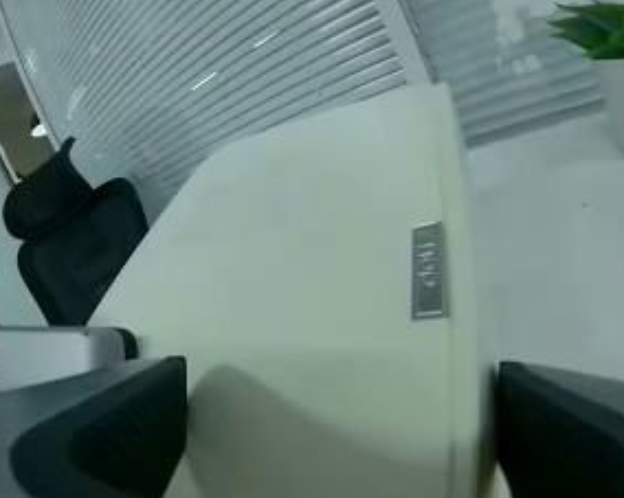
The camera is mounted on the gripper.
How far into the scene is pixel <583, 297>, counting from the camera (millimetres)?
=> 159mm
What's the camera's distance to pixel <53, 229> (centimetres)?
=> 68.6cm
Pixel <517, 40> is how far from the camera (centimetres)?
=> 33.3cm
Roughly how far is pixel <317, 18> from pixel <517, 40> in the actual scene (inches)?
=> 11.6in
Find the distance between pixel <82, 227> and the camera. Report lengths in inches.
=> 26.6in
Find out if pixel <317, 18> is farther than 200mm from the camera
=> yep
